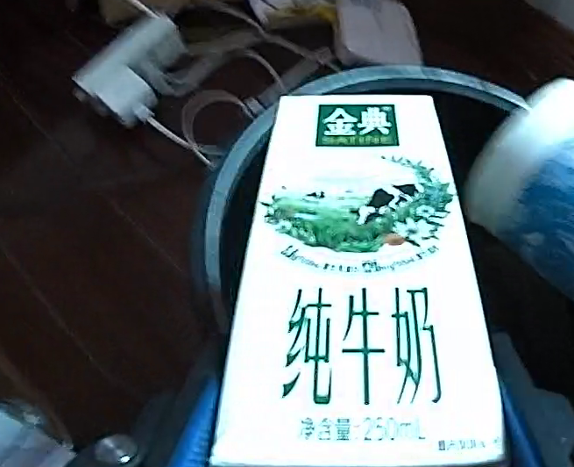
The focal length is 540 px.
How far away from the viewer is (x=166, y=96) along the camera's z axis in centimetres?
59.6

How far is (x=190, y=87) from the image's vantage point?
1.988 ft

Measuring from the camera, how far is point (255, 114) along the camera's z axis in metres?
0.594

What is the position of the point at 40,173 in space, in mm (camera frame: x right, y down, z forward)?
(-273, -63, 546)

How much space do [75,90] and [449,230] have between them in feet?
1.946

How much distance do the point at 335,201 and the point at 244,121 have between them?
0.474 metres

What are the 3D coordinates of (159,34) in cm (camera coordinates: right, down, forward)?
(-15.1, -22.3, 57.2)

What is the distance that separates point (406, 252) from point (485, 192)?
0.086 meters

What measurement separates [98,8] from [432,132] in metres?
0.681

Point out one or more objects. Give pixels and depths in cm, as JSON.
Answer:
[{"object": "milk carton", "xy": [358, 313], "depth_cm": 10.7}]

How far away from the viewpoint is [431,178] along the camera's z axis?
0.137m

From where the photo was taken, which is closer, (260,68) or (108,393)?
(108,393)

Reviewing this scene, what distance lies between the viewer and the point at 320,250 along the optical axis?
0.399 feet

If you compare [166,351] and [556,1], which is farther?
[556,1]

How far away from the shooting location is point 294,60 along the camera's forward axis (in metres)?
0.644

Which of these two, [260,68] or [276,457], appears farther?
[260,68]

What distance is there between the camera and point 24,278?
484mm

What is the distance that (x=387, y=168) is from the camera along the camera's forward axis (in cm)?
14.2
